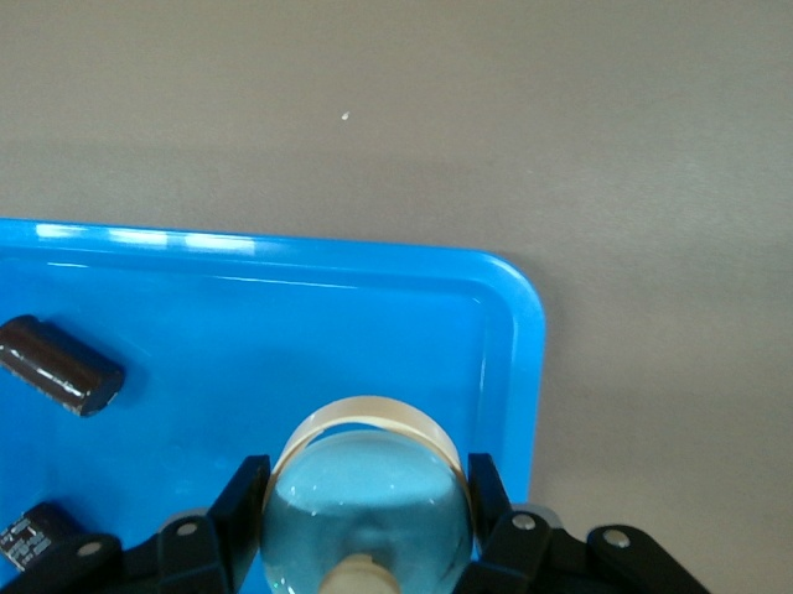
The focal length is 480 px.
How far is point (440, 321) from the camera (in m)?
0.250
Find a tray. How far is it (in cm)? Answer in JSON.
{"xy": [508, 324], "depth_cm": 22.4}
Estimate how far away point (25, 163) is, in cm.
26.5
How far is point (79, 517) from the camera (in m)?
0.289
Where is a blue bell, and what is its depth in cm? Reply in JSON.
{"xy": [368, 514], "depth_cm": 12.0}
